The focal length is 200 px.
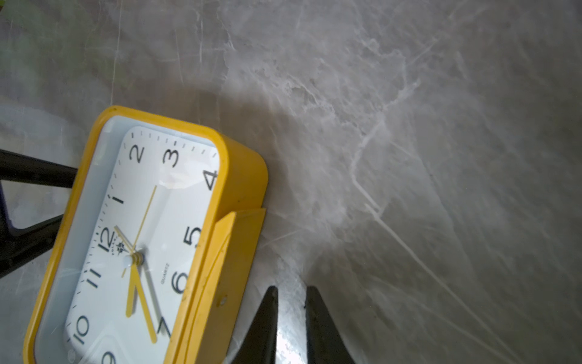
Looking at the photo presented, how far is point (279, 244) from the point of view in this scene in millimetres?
120

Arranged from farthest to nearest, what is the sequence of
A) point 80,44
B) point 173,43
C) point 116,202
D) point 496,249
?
1. point 80,44
2. point 173,43
3. point 116,202
4. point 496,249

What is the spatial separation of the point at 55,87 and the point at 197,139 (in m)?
0.228

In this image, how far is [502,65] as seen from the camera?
98mm

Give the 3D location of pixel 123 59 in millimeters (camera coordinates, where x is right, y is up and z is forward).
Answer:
(-149, 101, 182)

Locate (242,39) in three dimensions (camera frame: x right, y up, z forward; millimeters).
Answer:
(-34, 94, 146)

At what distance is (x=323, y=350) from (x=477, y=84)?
0.425 feet

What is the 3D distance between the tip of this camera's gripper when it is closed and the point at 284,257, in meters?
0.025

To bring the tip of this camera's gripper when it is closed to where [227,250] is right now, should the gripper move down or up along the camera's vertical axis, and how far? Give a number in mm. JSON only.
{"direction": "up", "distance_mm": 22}

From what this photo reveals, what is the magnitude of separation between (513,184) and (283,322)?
0.128 metres

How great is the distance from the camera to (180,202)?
0.359 ft

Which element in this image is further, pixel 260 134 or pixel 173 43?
pixel 173 43

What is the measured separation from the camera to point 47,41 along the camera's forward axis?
8.83 inches

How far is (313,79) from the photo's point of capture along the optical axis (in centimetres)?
12.6

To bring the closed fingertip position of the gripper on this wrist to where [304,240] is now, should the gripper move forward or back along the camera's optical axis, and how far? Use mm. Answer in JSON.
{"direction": "forward", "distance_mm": 21}

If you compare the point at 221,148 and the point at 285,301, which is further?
the point at 285,301

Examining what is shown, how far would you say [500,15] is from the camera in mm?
101

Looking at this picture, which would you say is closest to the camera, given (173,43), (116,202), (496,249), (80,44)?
(496,249)

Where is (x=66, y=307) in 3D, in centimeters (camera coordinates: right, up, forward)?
(-13.9, -7.3, 12.7)

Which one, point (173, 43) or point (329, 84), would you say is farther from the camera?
point (173, 43)

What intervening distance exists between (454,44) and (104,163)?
0.204 m

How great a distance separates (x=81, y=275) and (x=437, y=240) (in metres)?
0.204

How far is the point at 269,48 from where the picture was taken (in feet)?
0.454

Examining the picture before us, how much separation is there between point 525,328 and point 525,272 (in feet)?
0.070

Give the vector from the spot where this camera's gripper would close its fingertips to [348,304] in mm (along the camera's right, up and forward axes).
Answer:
(30, -8, 10)

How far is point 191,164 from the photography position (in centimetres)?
11.0

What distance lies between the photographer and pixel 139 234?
11.5 cm
